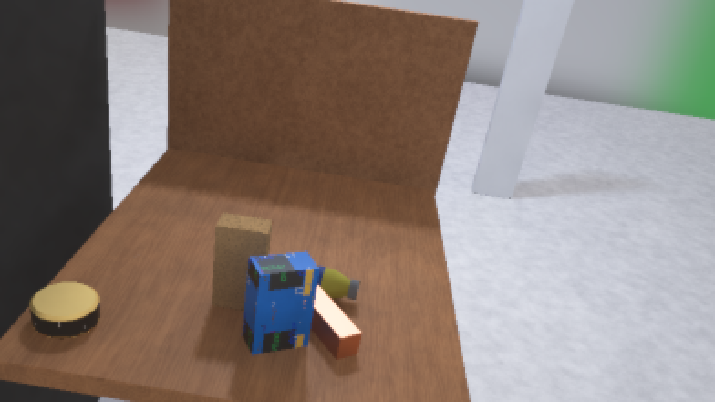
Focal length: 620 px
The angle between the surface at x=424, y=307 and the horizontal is 0°.
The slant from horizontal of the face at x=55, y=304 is 0°.
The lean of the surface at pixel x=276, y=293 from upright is 0°.
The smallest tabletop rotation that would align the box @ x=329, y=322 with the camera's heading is 37°.
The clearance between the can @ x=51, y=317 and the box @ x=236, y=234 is 15.1 cm.
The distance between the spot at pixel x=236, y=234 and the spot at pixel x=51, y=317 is 25.2 cm.
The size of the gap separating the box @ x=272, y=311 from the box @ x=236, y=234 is 4.2 cm.
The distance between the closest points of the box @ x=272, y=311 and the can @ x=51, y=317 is 19.0 cm.
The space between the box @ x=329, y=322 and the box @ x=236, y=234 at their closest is 4.7 cm.
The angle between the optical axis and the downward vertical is 66°.
